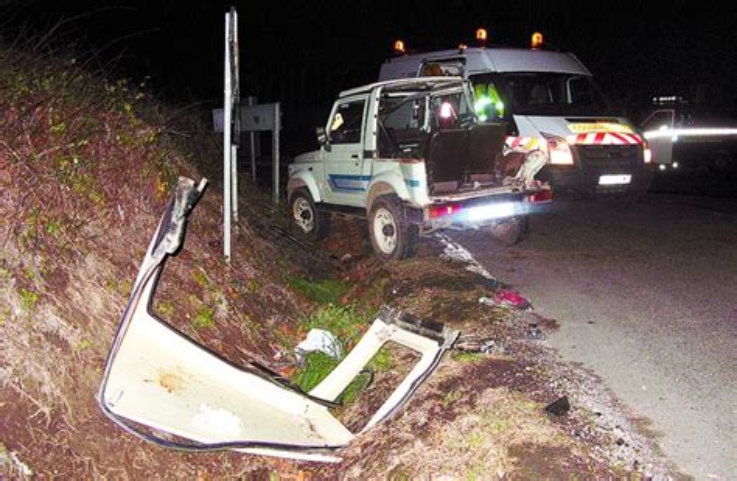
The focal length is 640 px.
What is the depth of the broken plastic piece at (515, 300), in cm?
587.9
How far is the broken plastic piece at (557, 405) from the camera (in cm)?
376.2
